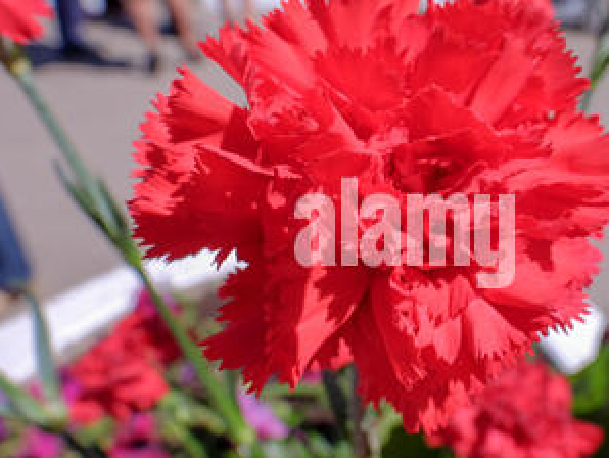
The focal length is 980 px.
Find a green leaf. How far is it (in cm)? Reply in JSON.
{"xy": [43, 352], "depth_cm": 19.5}
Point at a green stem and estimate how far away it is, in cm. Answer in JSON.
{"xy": [119, 236], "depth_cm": 16.2}
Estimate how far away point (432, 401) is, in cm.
13.9
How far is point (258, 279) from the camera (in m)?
0.135
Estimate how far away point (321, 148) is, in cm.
12.9
